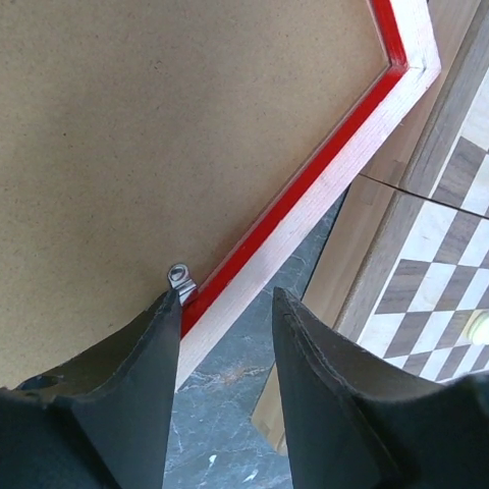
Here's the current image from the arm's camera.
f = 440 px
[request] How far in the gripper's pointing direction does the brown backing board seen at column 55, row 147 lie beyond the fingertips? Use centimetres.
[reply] 0.8
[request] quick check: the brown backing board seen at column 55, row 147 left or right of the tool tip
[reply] left
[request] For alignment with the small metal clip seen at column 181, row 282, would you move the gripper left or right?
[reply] left
